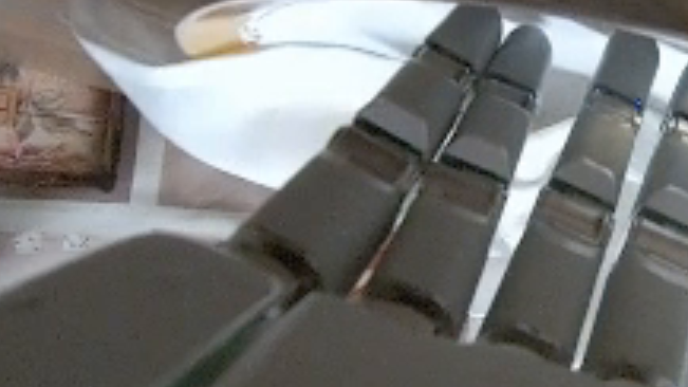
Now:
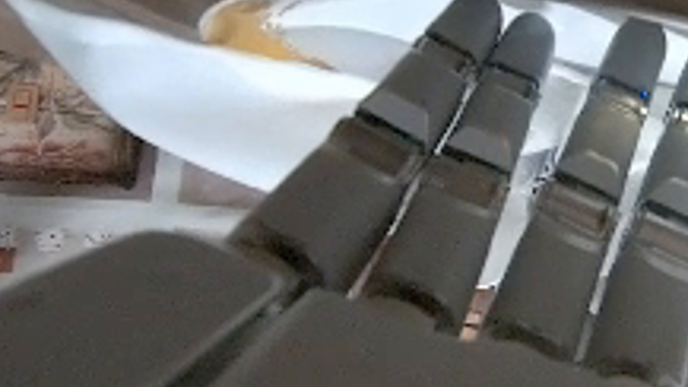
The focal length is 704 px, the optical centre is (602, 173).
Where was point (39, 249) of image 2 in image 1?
[17, 251]
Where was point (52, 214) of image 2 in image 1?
[30, 216]
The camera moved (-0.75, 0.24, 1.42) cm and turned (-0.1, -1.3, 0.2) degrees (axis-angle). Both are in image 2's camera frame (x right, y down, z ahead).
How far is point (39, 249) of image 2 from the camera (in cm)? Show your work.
In image 1: (17, 251)
Lens distortion: small
With the camera's turn undone = (17, 251) rotated by (0.1, 1.3, -0.2) degrees = (44, 250)
Disparity in x = 44 - 39 = 5 px, too small to triangulate
Depth ≈ 50.1 cm
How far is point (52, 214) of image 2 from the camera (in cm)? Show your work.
In image 1: (30, 216)
Lens distortion: small
With the camera's turn undone = (30, 216) rotated by (0.1, 1.3, -0.2) degrees = (56, 216)
Disparity in x = 56 - 52 = 4 px, too small to triangulate
Depth ≈ 50.6 cm
